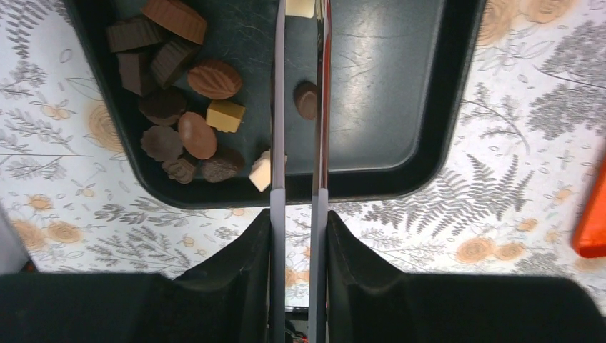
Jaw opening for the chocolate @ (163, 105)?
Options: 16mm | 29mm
29mm

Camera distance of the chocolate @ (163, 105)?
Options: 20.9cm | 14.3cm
20.9cm

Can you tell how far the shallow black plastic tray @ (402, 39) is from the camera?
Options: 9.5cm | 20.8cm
20.8cm

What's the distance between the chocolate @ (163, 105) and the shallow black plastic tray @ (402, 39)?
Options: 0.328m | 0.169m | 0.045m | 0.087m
0.169m

